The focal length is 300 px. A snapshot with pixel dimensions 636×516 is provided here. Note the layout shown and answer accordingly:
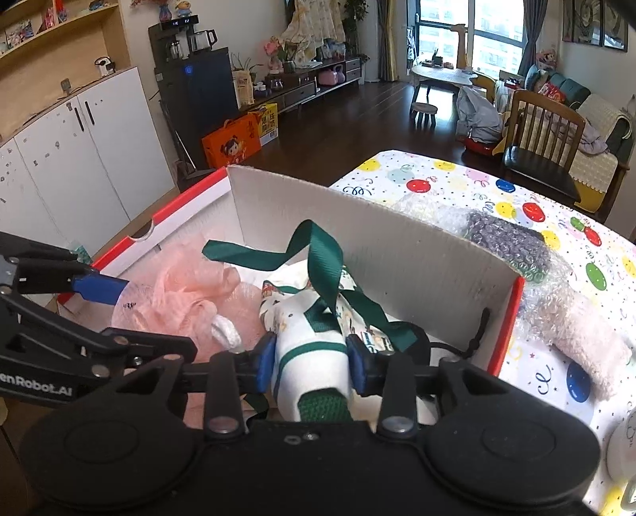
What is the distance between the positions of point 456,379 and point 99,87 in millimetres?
1828

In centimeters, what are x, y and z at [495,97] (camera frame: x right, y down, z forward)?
(227.3, -218.0, 270.6)

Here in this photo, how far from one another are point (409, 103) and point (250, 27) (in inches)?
77.54

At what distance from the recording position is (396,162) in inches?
18.82

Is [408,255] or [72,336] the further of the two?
[408,255]

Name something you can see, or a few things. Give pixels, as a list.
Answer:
- pink mesh bath pouf [179,302]
- fluffy pink roll [588,341]

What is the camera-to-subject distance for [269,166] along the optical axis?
6.596ft

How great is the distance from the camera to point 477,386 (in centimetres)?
7.2

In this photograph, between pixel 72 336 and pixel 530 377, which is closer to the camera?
pixel 72 336

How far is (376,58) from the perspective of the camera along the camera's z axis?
351.8cm

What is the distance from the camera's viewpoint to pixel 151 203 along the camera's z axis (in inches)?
65.95

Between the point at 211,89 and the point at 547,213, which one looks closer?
the point at 547,213

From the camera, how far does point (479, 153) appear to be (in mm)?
2004

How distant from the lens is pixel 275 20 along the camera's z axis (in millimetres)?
2207

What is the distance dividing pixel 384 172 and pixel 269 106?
2.098 meters

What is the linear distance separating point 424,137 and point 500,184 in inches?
85.79

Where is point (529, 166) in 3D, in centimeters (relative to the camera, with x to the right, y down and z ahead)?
(105.0, -50.9, 109.2)

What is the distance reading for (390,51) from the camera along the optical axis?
3397 mm
